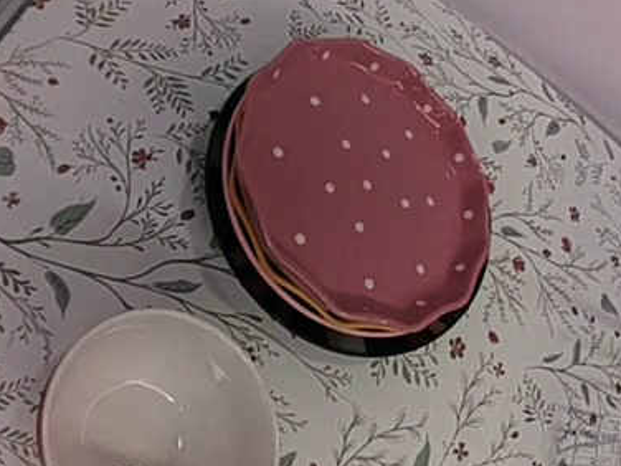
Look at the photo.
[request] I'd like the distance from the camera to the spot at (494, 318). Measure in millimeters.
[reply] 433 mm
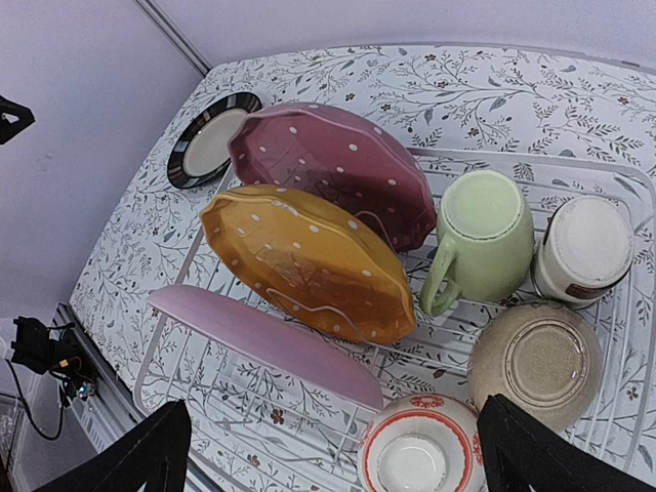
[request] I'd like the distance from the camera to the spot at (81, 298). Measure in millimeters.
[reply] 626 mm
